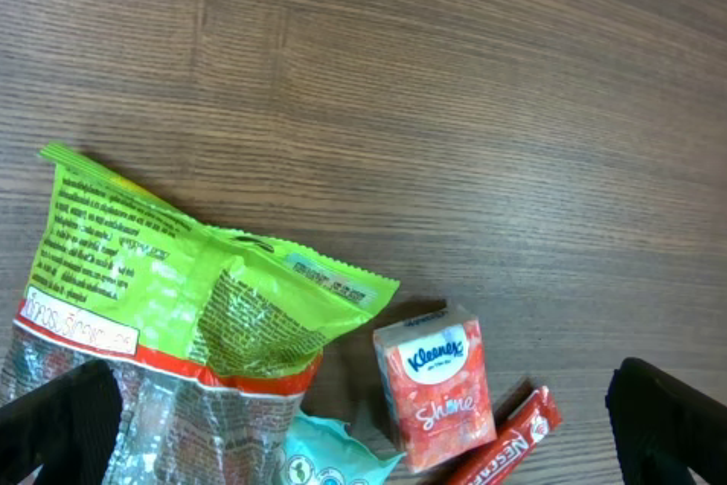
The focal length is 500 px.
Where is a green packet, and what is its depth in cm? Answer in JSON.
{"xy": [208, 302], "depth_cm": 18.5}
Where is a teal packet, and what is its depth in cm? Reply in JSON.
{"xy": [326, 459], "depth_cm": 23.1}
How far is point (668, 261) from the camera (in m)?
0.34
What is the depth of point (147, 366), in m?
0.18
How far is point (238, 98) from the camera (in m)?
0.22
